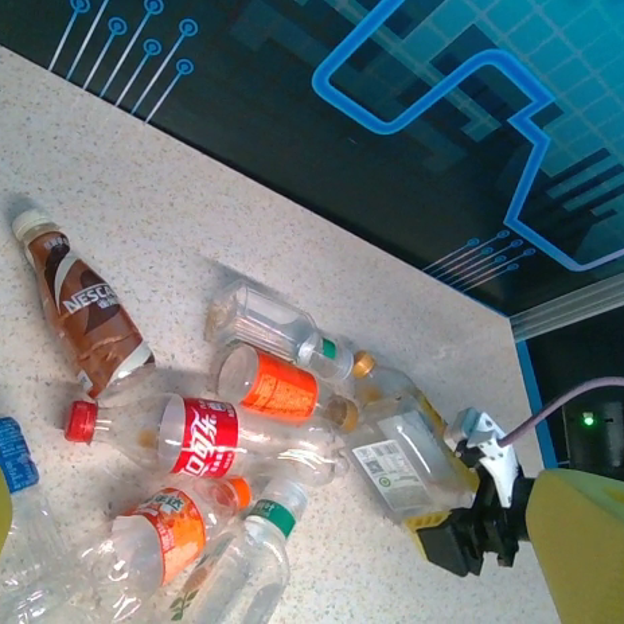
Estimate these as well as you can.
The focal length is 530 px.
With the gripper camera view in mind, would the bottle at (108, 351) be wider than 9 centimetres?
no
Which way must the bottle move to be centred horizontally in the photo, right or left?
right
